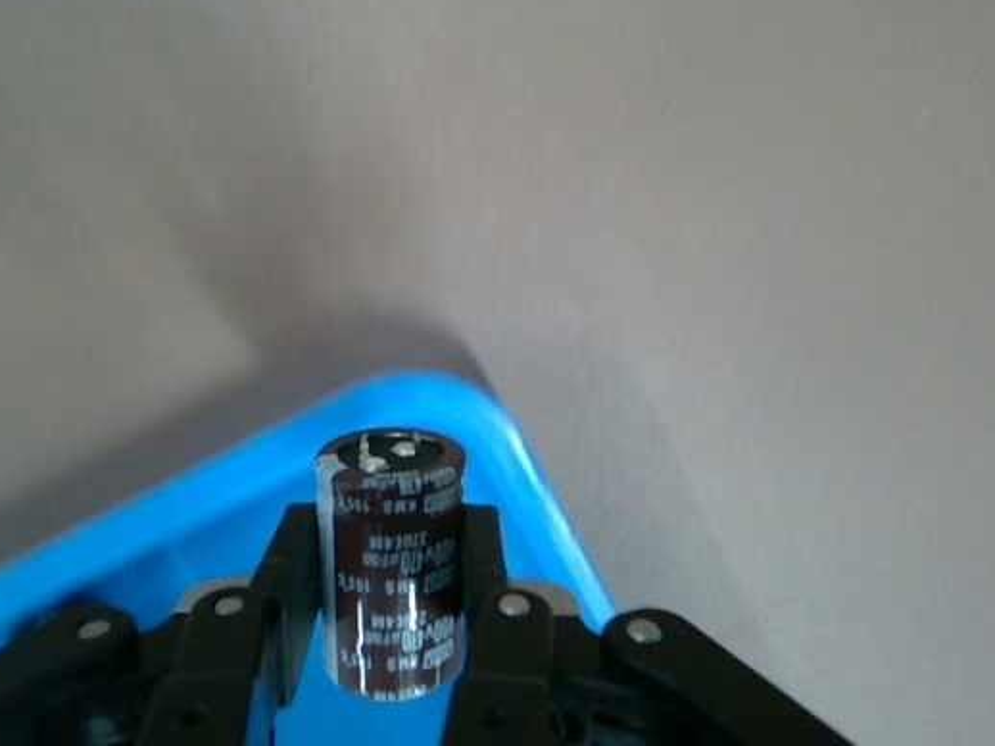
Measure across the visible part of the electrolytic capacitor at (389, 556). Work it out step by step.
Real size ≈ 5.2 cm
Endpoints: (389, 429), (389, 700)
Size in the image = 700 − 429 = 271 px
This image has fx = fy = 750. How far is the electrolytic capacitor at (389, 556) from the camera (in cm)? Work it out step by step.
Depth = focal length × real size / size in the image = 750 × 5.2 / 271 = 14.4 cm
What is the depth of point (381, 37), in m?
0.225
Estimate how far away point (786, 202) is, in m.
0.241
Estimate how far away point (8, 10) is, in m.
0.219
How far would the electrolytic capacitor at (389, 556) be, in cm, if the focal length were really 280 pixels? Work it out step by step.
Depth = focal length × real size / size in the image = 280 × 5.2 / 271 = 5.4 cm
